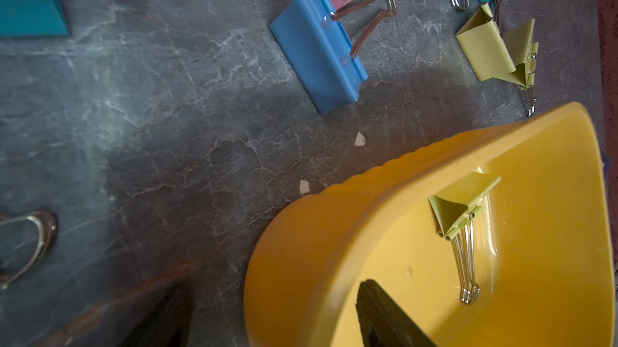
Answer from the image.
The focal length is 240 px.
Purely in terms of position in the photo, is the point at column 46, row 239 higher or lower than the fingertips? Higher.
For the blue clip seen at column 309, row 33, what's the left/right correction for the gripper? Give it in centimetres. Right 1.5 centimetres.
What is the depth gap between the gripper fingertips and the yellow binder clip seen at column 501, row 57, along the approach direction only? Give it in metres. 0.147 metres.
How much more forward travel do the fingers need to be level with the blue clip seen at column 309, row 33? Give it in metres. 0.056 metres.
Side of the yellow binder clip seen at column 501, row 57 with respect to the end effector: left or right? Right.
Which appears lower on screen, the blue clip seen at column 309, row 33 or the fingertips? The fingertips.
